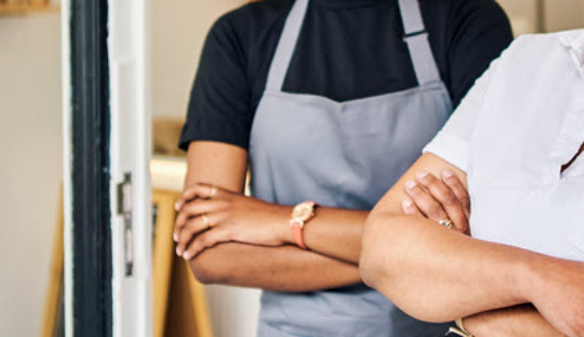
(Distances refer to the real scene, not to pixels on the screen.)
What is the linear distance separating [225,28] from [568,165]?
0.78 metres

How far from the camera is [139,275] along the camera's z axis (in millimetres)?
1636

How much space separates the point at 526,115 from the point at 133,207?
71 centimetres

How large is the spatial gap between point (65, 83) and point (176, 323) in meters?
1.70

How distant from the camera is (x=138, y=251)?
162 centimetres

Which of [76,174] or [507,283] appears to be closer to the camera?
[507,283]

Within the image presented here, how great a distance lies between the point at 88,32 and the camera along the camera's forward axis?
159cm

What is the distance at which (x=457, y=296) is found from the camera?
3.63ft

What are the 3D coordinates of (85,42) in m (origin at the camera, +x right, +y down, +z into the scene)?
(-0.34, -0.21, 1.60)

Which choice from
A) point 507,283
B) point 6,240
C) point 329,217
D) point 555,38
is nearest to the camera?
point 507,283

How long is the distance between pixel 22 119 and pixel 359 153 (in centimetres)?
128

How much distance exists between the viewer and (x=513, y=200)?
113 centimetres

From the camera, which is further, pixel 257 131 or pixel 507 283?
pixel 257 131

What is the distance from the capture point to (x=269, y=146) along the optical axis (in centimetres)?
165

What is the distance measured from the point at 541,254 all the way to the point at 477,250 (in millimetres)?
76

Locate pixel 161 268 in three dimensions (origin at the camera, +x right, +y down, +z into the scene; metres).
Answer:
(-0.41, 0.31, 3.14)

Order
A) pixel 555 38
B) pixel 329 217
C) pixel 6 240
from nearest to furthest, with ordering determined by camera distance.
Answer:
1. pixel 555 38
2. pixel 329 217
3. pixel 6 240

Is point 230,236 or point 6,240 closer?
point 230,236

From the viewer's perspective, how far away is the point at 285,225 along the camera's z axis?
4.97 ft

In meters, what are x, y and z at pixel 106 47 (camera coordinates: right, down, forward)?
(-0.30, -0.20, 1.59)

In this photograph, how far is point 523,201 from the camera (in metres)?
1.12

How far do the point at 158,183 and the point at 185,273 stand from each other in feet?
1.02

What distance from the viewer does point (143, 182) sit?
5.33 ft
